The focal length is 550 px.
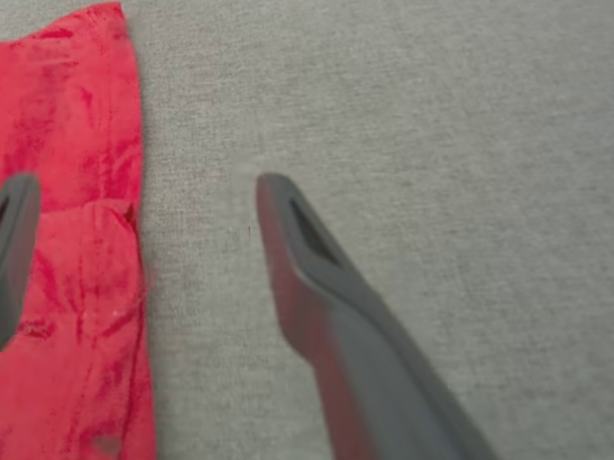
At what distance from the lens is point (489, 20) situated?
0.254 meters

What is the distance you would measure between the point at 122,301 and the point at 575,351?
0.404 ft

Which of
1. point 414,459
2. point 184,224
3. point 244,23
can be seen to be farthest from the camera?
point 244,23

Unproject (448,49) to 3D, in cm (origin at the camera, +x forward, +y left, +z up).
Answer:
(24.2, -5.6, 7.4)

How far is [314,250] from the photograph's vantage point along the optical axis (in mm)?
91

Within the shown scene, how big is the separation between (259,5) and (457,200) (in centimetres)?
13.5

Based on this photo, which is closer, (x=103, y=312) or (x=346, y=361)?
(x=346, y=361)

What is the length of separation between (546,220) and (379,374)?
0.455 feet

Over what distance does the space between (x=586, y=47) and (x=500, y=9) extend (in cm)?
3.7

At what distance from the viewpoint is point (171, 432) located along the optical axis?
0.154 meters

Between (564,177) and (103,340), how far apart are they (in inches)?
6.11

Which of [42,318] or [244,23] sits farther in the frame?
[244,23]

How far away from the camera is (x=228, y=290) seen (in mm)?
176

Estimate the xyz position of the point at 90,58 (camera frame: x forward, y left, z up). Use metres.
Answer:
(0.229, 0.095, 0.077)

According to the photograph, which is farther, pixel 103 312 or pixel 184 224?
pixel 184 224

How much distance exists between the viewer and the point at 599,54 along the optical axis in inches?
9.53

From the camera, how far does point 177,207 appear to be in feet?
0.628

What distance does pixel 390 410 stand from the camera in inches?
2.81

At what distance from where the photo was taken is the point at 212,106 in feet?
0.722

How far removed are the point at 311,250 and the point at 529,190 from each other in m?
0.133

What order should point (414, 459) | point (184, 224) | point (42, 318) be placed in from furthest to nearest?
point (184, 224)
point (42, 318)
point (414, 459)

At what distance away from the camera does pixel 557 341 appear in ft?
0.579

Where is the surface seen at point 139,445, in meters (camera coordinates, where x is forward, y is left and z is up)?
(0.147, 0.043, -0.057)
